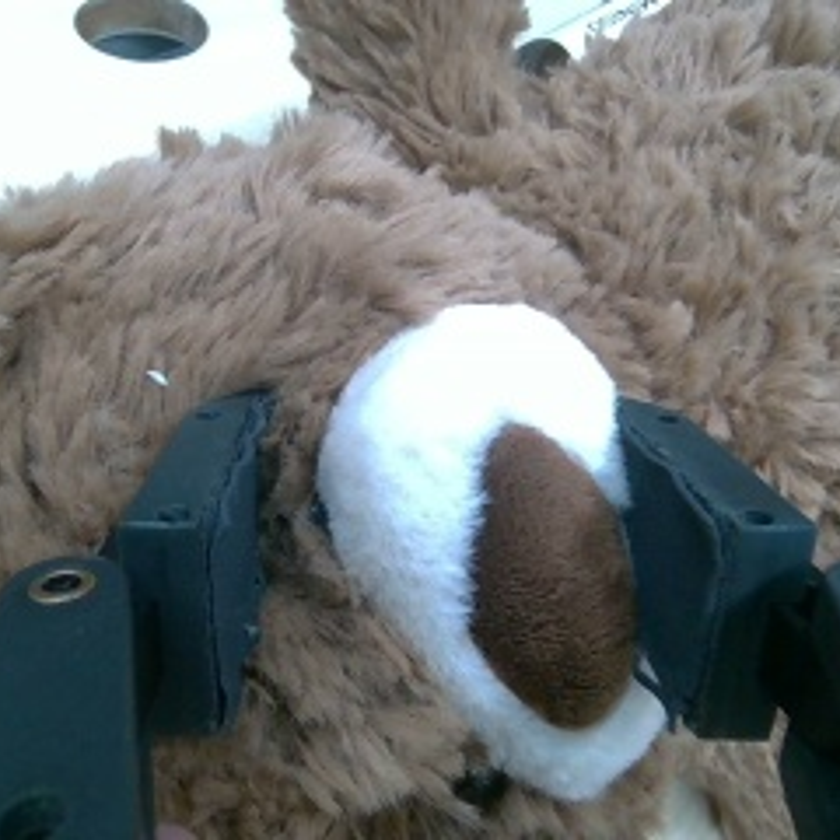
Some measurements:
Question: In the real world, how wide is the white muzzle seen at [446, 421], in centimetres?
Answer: about 3.4 centimetres

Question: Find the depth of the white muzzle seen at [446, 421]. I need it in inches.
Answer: about 3.7 inches

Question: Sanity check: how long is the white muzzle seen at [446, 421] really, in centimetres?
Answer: about 6.1 centimetres

